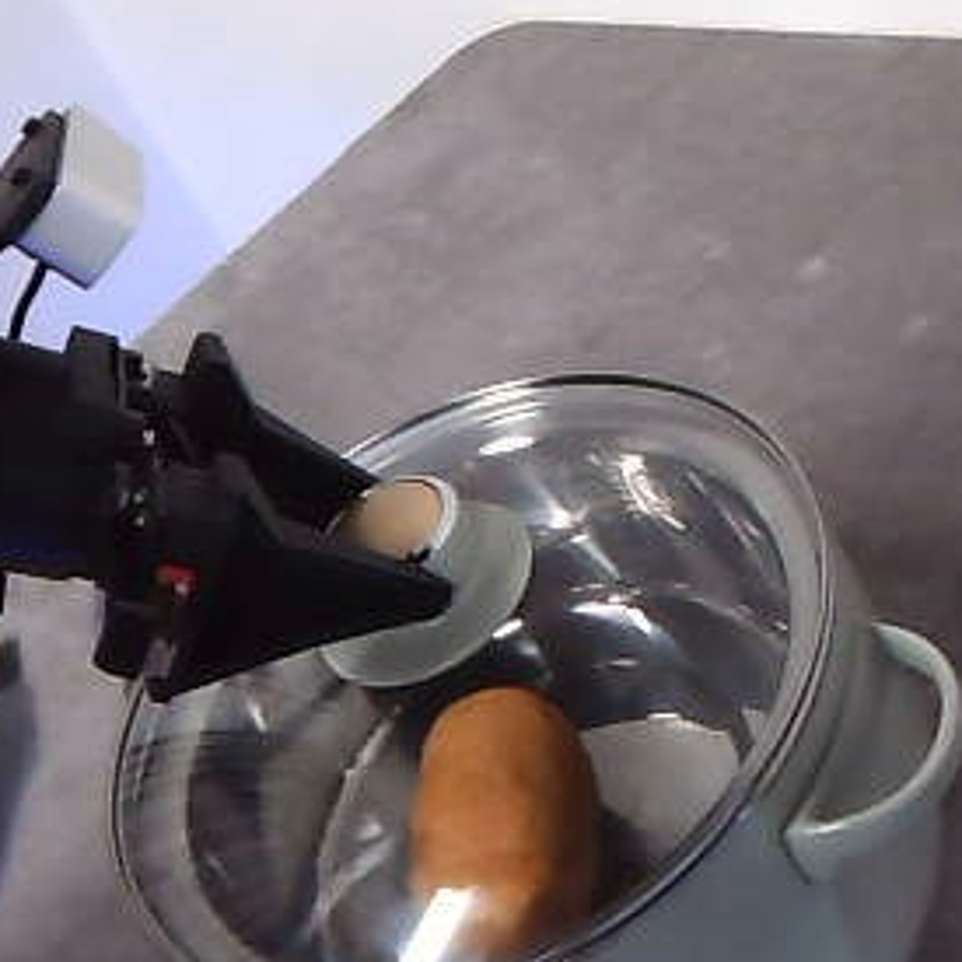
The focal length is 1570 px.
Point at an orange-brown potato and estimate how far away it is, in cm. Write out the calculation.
Location: (505, 792)
Endpoints: (414, 827), (596, 827)
Apparent size = 596 - 414 = 182 px
Physical size ≈ 5.7 cm
Distance = focal length · physical size / apparent size = 1570 · 5.7 / 182 = 49.2 cm
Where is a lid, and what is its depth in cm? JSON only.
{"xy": [341, 862], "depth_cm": 56.2}
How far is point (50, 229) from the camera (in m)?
0.384
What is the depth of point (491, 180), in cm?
99.3
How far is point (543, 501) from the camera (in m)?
0.561
